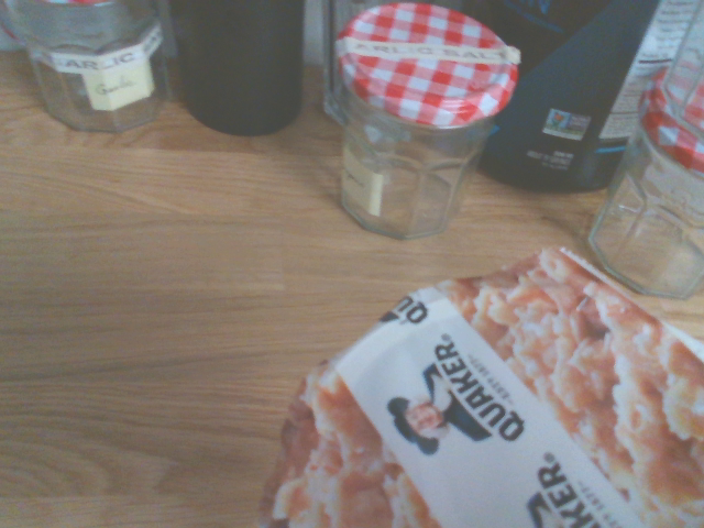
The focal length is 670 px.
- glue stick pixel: Glue stick not found
- checkered-lid jar position in the image: <424, 117>
- camera depth of the point at <112, 22>: 34 cm
